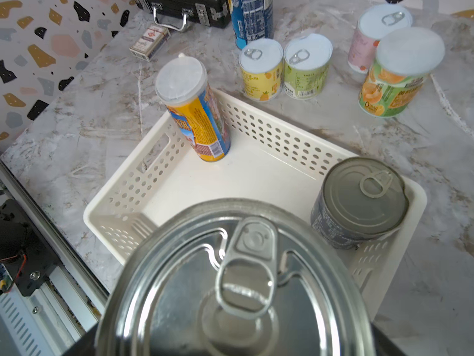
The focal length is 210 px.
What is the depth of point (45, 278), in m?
0.354
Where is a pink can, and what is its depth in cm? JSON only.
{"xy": [383, 18], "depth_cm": 33.5}
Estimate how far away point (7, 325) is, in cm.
33.6
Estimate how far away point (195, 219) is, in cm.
7.8
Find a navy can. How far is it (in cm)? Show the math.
Pixel: (250, 12)
Edges: (232, 24), (272, 23)
Apparent span = √((272 − 232)² + (24 − 23)²) = 40 px
Actual span ≈ 7.9 cm
Depth = focal length × actual span ÷ apparent span = 210 × 7.9 ÷ 40 = 41.5 cm
